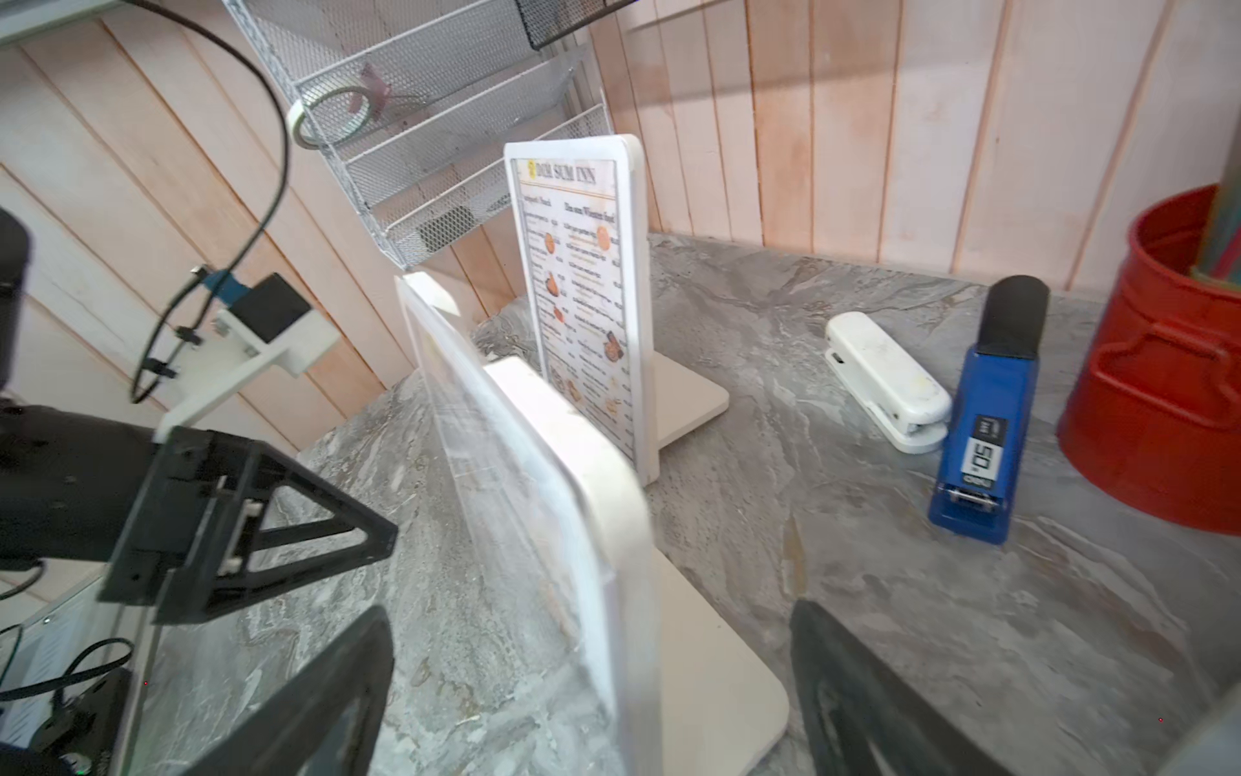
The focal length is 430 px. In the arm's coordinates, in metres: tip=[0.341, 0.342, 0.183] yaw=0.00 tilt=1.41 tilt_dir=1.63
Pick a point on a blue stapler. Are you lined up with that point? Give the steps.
Blue stapler: pixel (976, 486)
Where the gripper would land if lowered straight down: below the picture
Offset right in the picture ≈ 0.155 m
Offset up in the picture ≈ 0.100 m
Picture right, in the arm's axes = (cos(yaw), sin(yaw)) = (cos(0.00), sin(0.00)) = (1.000, 0.000)
Picture up, in the arm's axes = (-sin(yaw), cos(yaw)) = (0.000, 1.000)
Move = offset right × picture right + offset up × picture up = 0.155 × (1.000, 0.000) + 0.100 × (0.000, 1.000) = (0.155, 0.100) m
Goal = tip + move = (0.341, 0.342) + (0.155, 0.100) = (0.496, 0.442) m
Length of the move = √(0.155² + 0.100²) = 0.184 m
Lined up (within 0.02 m)? 0.184 ≥ 0.02, so no
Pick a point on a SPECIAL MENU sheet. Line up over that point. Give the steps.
SPECIAL MENU sheet: pixel (566, 189)
Where the gripper would land if lowered straight down: below the picture
Offset right in the picture ≈ -0.010 m
Offset up in the picture ≈ 0.244 m
Picture right, in the arm's axes = (cos(yaw), sin(yaw)) = (cos(0.00), sin(0.00)) = (1.000, 0.000)
Picture up, in the arm's axes = (-sin(yaw), cos(yaw)) = (0.000, 1.000)
Move = offset right × picture right + offset up × picture up = -0.010 × (1.000, 0.000) + 0.244 × (0.000, 1.000) = (-0.010, 0.244) m
Goal = tip + move = (0.341, 0.342) + (-0.010, 0.244) = (0.331, 0.586) m
Length of the move = √((-0.010)² + 0.244²) = 0.244 m
Lined up already (within 0.02 m)? 0.244 ≥ 0.02, so no
